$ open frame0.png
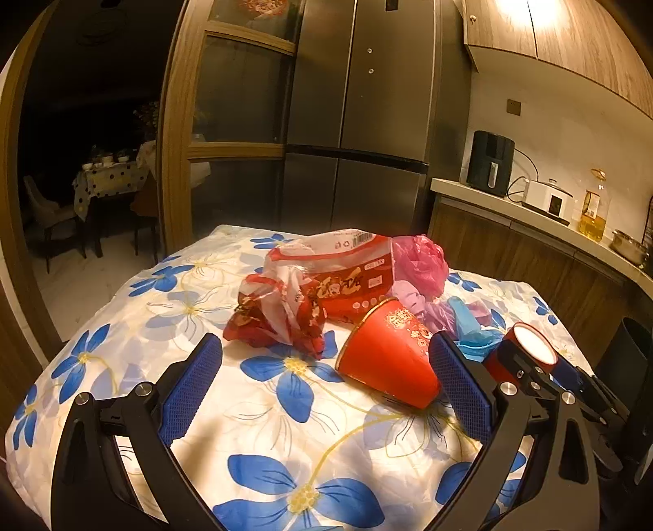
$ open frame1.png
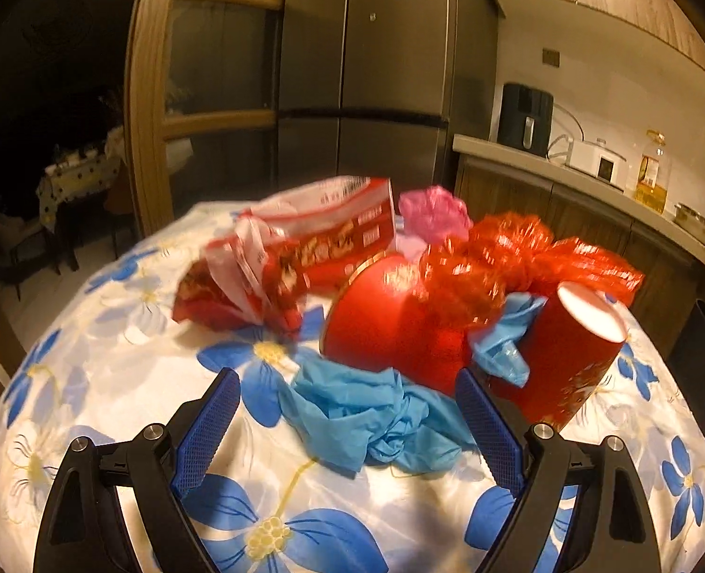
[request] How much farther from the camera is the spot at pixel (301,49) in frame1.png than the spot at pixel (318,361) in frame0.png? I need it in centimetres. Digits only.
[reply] 60.9
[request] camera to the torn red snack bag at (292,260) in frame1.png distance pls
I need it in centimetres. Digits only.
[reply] 20.5
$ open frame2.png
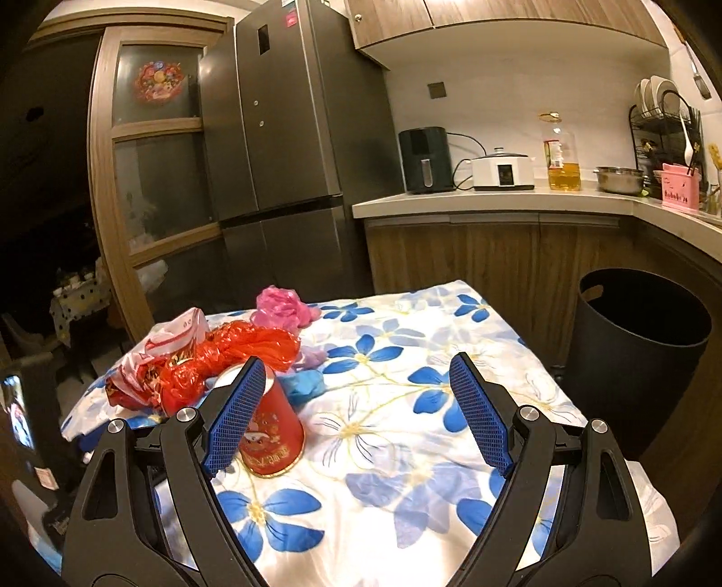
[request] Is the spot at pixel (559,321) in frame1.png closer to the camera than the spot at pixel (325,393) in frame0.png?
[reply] Yes
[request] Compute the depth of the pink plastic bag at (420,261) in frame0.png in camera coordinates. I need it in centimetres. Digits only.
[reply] 32.6
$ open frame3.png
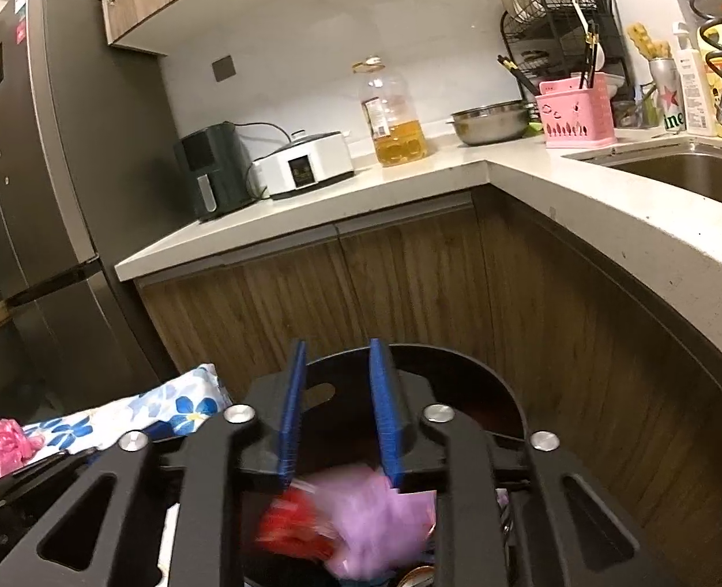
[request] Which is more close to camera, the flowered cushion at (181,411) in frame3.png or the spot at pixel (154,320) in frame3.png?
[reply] flowered cushion at (181,411) in frame3.png
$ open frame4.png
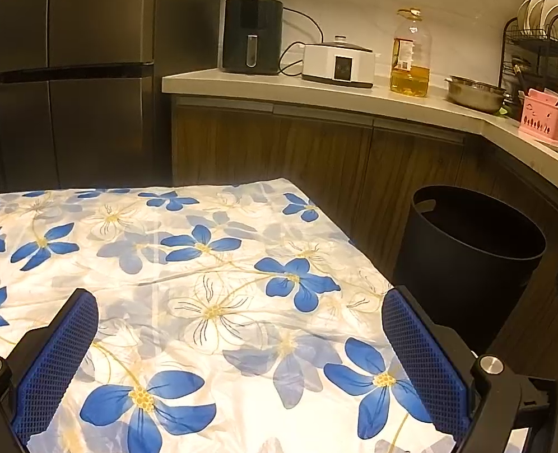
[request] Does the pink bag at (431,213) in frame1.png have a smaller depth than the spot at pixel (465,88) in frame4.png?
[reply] Yes
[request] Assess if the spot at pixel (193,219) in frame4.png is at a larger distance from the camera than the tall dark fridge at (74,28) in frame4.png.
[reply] No
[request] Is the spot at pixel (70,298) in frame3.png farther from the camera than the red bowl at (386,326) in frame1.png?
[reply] Yes
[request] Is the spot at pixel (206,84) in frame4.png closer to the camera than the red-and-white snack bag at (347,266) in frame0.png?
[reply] No
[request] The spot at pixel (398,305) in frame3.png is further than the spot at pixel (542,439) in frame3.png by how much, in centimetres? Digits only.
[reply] 72.2
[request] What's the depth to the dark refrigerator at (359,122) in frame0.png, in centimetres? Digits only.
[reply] 85.1
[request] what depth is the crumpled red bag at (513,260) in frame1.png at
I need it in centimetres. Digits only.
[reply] 13.6
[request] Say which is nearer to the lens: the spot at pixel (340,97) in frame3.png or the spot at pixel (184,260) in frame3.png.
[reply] spot at pixel (184,260) in frame3.png
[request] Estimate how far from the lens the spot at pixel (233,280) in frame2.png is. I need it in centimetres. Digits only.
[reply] 132.2
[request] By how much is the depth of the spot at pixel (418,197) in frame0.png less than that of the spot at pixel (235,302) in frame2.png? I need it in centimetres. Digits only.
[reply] 56.9
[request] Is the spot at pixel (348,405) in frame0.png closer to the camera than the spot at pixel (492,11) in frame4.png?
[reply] Yes
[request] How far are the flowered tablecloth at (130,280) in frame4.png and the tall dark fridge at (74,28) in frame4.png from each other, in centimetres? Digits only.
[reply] 86.9
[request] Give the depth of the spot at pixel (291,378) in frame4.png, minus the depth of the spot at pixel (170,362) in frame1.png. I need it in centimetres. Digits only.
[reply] 12.0
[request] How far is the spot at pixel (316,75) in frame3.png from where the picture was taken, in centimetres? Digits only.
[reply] 105.9
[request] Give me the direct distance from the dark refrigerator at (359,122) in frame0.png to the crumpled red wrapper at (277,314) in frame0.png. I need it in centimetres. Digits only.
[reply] 90.4
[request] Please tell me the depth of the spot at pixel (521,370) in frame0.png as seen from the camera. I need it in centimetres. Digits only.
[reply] 11.7
